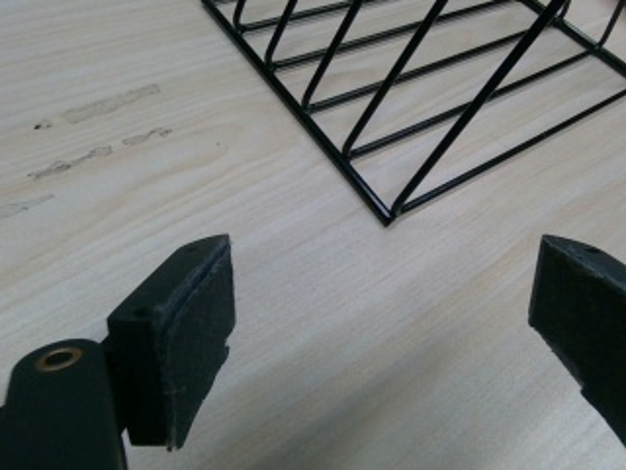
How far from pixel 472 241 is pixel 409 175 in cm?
3.9

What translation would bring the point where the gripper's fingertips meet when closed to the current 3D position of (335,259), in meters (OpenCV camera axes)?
(-0.011, 0.002, 0.041)

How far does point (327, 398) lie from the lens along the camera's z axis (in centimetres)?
12.7

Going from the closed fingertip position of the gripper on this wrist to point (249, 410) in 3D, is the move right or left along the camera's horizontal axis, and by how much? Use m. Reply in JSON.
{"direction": "left", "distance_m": 0.037}

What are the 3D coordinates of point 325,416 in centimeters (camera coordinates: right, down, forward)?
(0.4, 5.3, 12.4)

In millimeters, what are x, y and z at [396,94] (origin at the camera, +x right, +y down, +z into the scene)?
(41, -68, 204)

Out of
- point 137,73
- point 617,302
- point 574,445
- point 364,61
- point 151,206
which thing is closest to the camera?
point 617,302

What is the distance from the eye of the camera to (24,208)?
154 millimetres

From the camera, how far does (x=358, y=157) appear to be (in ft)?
0.591

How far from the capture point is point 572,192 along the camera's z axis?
180 mm

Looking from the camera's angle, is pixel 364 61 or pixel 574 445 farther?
pixel 364 61

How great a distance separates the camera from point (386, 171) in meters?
0.177

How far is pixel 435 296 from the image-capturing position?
0.485 ft

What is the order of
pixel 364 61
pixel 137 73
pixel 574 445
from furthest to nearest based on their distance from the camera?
pixel 364 61 → pixel 137 73 → pixel 574 445

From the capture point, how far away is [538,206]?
6.86 inches

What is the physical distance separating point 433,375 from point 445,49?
0.179 meters

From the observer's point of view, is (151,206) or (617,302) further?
(151,206)

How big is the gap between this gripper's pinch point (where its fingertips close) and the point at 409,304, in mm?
41

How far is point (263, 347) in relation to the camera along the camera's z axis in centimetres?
13.4

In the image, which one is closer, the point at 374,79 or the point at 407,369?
the point at 407,369

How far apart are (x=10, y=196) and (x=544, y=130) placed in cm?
22.8

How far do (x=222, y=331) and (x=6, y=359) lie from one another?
0.260 feet

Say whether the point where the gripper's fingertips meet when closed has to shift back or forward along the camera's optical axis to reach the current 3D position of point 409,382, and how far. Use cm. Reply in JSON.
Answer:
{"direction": "forward", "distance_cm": 2.0}

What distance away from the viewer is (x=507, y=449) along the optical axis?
0.402 feet

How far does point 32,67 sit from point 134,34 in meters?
0.047

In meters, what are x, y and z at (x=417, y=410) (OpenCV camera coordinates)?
(0.032, 0.053, 0.127)

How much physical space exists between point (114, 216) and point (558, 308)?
0.464 feet
